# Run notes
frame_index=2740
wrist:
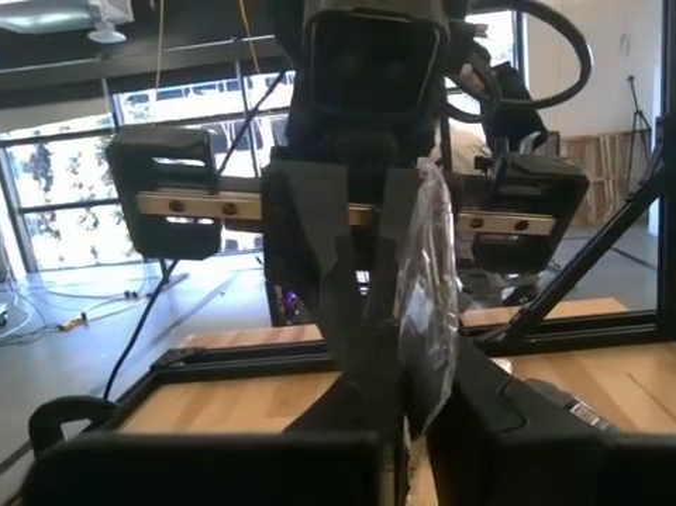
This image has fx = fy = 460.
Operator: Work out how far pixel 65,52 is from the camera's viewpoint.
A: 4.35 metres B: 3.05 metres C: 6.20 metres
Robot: A
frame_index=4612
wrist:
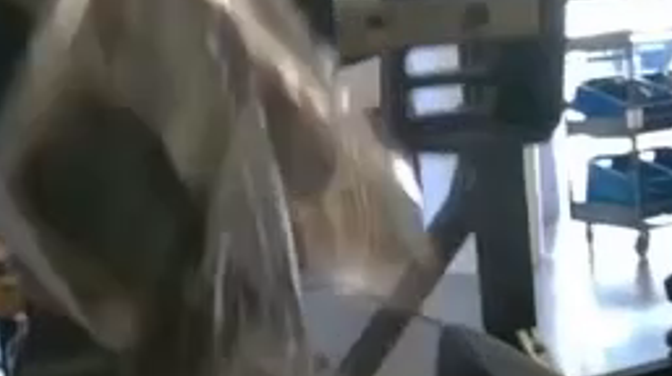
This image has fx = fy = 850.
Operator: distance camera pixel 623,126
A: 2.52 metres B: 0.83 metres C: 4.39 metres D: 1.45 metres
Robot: C
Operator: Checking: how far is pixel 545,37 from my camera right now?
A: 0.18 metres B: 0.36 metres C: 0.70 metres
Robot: A
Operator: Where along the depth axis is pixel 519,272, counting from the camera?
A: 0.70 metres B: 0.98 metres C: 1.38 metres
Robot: A
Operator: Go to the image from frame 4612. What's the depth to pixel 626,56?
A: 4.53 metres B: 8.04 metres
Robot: A
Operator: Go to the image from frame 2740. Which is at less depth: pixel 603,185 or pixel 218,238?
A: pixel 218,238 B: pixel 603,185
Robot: A
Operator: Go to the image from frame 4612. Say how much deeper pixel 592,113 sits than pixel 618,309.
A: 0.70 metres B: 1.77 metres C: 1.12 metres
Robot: A
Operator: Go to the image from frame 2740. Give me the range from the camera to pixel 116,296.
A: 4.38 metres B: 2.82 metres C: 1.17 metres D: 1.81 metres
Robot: A
